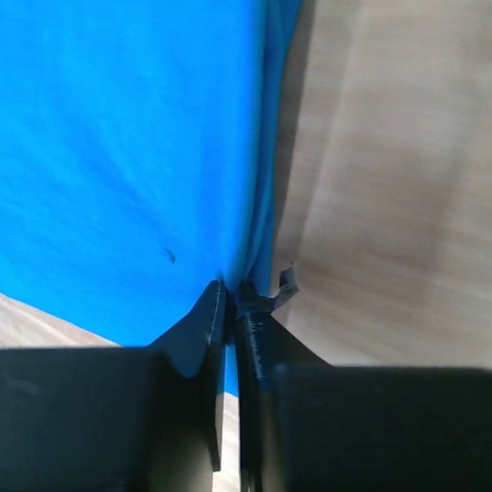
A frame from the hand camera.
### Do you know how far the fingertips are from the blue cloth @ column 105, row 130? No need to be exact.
83 millimeters

